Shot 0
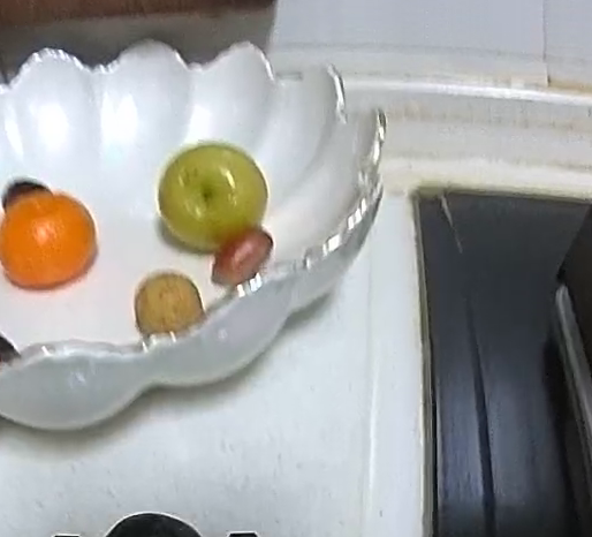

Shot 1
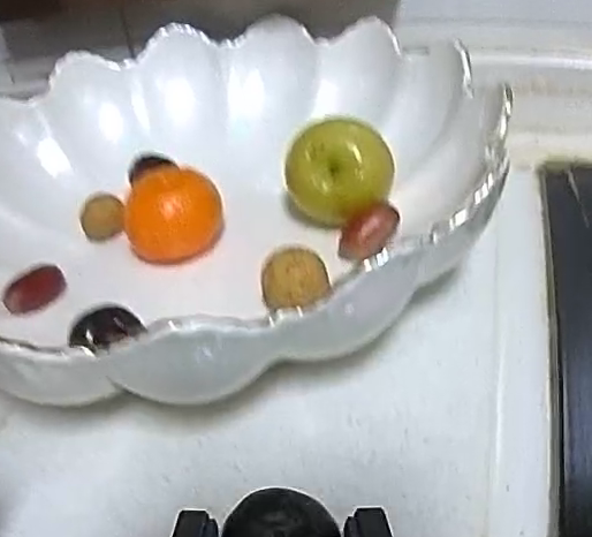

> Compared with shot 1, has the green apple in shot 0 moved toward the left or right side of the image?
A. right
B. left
B
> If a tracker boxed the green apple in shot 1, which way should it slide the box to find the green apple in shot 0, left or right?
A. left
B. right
A
